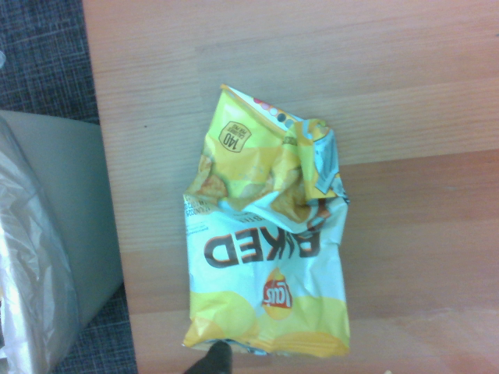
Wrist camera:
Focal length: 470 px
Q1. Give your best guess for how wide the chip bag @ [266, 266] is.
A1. 91 mm

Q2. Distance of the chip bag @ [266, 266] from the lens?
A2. 265 mm

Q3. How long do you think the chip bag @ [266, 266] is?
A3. 139 mm

